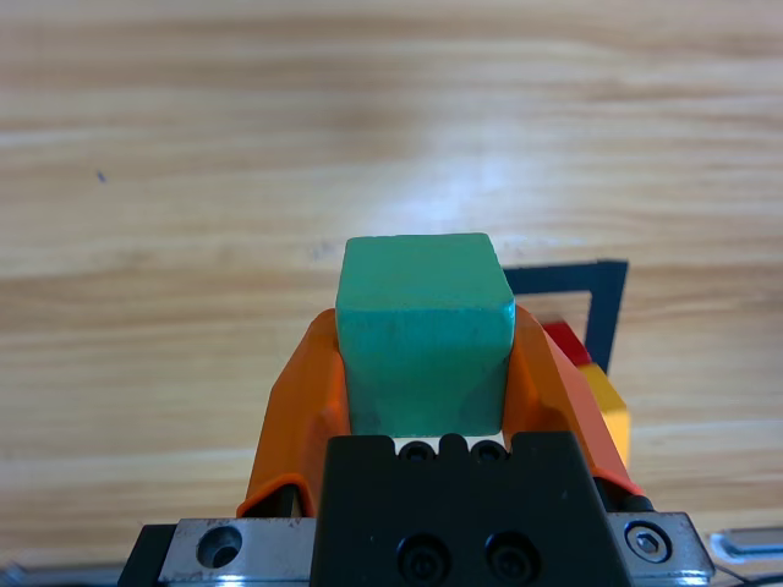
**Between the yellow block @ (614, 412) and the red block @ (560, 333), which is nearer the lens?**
yellow block

